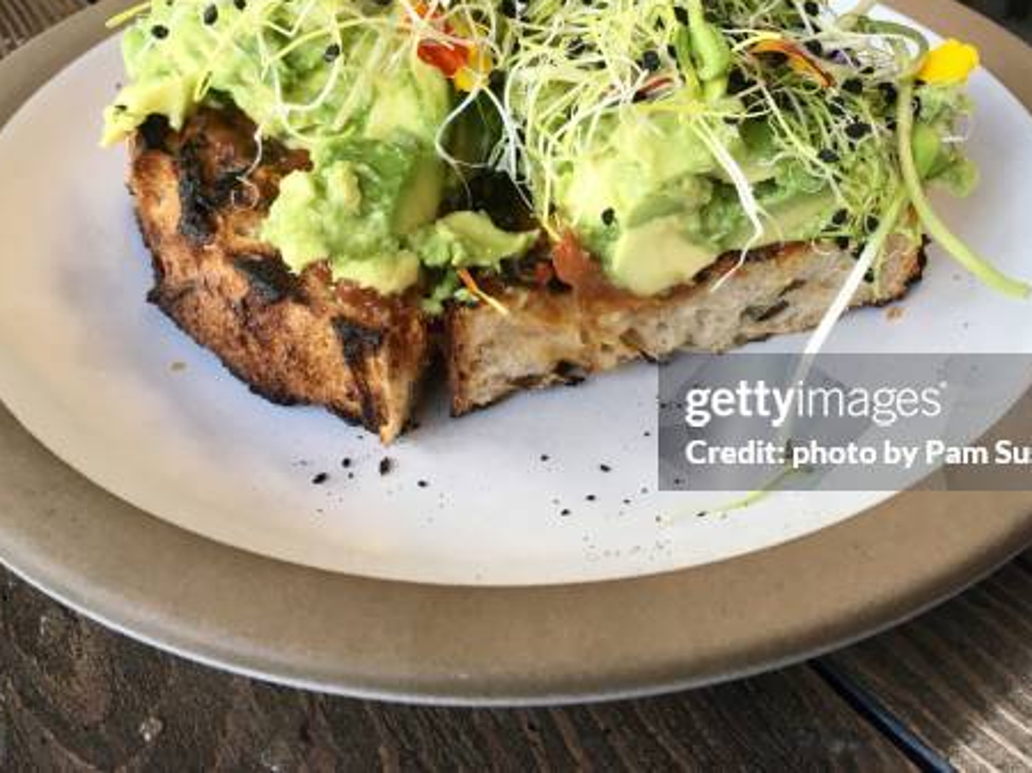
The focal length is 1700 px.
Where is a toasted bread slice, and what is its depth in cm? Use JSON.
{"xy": [652, 324], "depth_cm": 34.8}
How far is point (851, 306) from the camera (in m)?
0.361
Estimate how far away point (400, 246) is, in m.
0.331
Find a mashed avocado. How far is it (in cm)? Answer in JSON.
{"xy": [319, 118], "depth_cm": 34.1}
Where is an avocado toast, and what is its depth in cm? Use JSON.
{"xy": [517, 134], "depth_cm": 34.4}
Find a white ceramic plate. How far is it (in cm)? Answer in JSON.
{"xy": [448, 469], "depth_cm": 32.5}
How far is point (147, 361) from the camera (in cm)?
34.6
